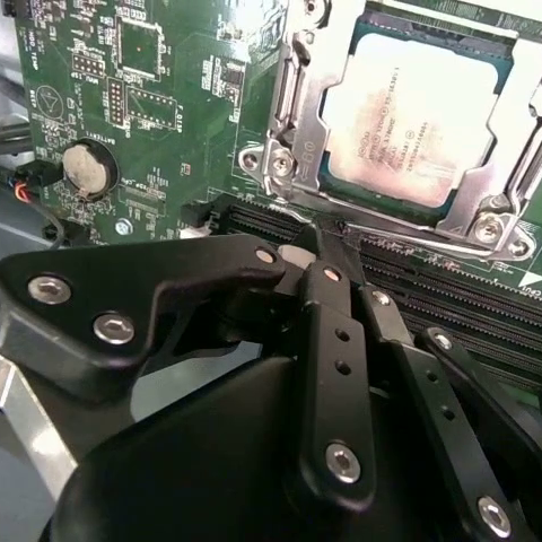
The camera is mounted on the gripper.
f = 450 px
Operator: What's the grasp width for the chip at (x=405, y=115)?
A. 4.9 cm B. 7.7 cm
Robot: A. 4.9 cm
